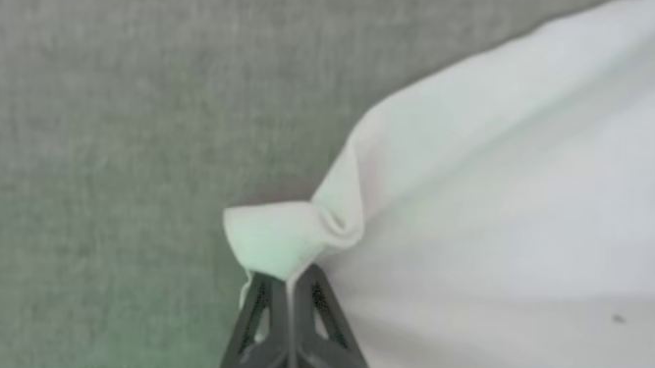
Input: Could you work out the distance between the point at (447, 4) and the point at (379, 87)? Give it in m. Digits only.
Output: 0.019
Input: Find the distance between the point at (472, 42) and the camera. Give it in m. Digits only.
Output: 0.093
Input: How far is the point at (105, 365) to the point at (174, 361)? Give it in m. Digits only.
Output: 0.015
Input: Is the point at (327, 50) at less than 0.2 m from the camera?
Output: yes
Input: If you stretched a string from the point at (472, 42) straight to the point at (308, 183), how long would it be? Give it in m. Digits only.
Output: 0.039
